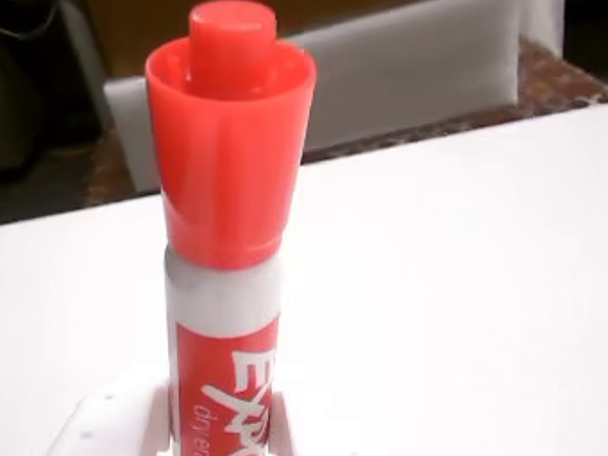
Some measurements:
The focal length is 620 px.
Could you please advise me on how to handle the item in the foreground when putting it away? Keep its cap firmly on.
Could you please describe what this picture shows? A red Expo dry-erase marker stands upright in front of a white surface, with a pale grey object and a dark, cluttered area in the background.
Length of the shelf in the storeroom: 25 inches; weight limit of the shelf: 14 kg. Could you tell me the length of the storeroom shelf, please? The storeroom shelf is 25 inches long.
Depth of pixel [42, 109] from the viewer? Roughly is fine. 256 cm
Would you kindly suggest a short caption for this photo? Close-up of a red Expo marker
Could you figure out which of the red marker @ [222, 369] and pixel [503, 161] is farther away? pixel [503, 161]
